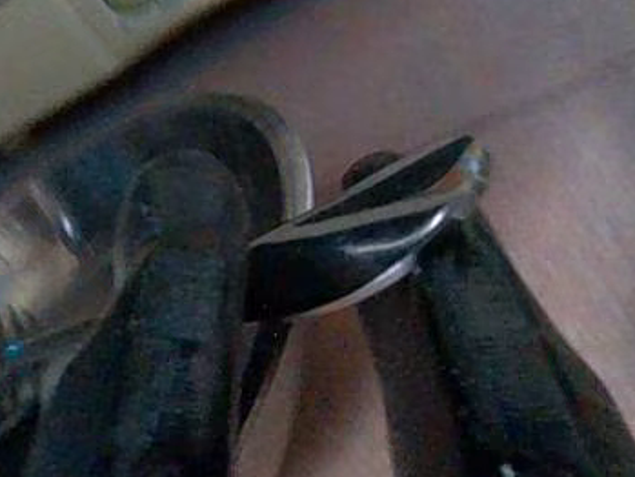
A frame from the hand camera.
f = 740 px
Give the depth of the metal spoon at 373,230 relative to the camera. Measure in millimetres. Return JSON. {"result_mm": 79}
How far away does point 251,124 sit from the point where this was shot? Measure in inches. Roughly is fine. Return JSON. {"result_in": 6}
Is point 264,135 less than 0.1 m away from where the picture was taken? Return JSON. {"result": false}
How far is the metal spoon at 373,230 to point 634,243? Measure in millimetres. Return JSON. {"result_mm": 78}
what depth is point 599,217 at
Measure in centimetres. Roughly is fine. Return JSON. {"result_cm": 15}
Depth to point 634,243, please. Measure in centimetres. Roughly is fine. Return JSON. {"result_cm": 14}
